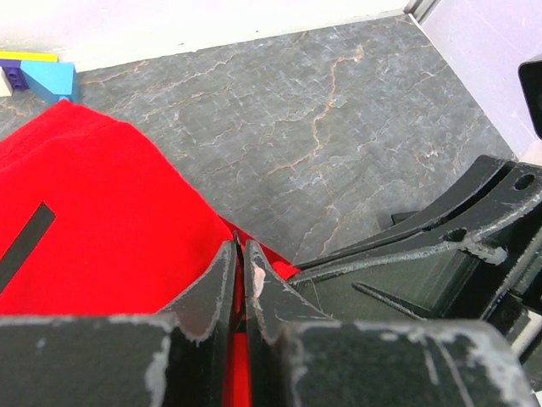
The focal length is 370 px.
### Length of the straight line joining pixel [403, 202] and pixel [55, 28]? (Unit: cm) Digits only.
42.1

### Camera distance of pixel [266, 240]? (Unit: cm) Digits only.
36.8

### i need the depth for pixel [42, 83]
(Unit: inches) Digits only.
13.1

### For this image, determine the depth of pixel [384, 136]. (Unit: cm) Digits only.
46.7

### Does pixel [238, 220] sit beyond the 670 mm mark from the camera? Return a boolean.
False

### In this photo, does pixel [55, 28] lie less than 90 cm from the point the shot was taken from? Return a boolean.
True

